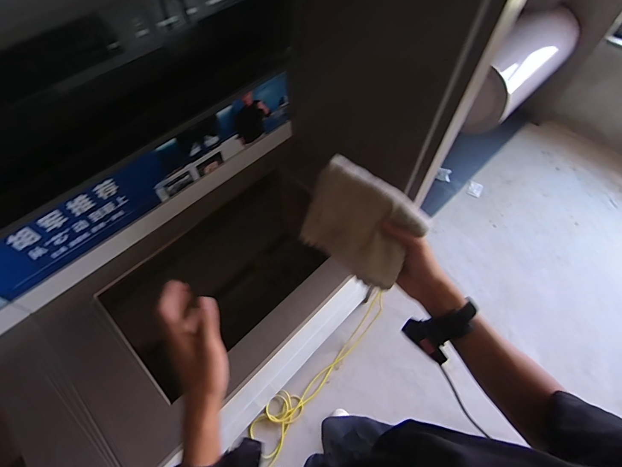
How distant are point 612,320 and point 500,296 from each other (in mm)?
471

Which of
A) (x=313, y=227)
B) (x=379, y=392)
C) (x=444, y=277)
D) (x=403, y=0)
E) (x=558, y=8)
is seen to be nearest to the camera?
(x=444, y=277)

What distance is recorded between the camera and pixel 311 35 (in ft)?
2.682

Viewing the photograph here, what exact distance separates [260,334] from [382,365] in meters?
0.825

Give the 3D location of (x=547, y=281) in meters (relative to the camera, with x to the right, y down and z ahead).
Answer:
(1.175, 0.239, 1.610)

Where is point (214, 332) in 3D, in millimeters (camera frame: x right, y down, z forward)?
(-113, 116, 381)

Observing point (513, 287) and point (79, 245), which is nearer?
point (79, 245)

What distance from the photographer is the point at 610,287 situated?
156.1 centimetres

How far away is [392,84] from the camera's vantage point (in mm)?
770

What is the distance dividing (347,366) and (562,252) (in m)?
1.233

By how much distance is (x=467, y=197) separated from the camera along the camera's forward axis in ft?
6.019

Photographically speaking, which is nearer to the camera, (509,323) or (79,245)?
(79,245)

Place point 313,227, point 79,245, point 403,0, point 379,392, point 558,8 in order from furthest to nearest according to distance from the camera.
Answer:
point 558,8 → point 379,392 → point 79,245 → point 403,0 → point 313,227

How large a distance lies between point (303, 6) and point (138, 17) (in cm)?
41.0

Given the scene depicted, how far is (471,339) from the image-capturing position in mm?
439

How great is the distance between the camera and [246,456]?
36.0 centimetres

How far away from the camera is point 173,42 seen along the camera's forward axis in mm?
863

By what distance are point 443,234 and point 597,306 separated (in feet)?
2.502

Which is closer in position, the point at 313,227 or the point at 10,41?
the point at 313,227

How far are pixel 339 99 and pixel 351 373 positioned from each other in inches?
44.33

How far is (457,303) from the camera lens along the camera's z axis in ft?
1.451

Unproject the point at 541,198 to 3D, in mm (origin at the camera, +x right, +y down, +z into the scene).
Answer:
(1278, -195, 1790)

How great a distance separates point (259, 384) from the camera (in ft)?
4.441
